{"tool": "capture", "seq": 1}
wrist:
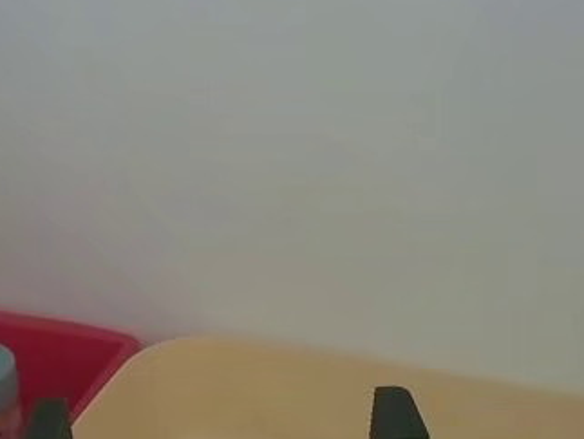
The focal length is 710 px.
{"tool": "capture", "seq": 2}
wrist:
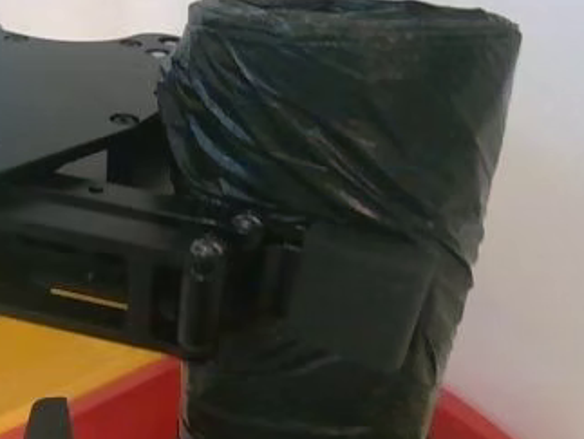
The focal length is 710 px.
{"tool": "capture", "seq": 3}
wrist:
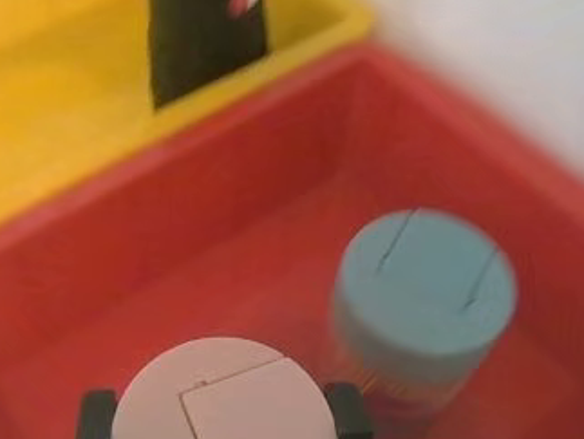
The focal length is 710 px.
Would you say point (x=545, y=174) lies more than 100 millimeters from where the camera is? yes
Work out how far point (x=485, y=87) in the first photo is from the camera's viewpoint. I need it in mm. Measured from the camera, point (x=485, y=87) in the first photo is 353 millimeters away.
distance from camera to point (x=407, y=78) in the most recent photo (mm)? Measured from the camera, point (x=407, y=78) in the most recent photo is 286 millimeters away.
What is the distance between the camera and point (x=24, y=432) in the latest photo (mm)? The camera is separated from point (x=24, y=432) in the latest photo by 247 millimeters.
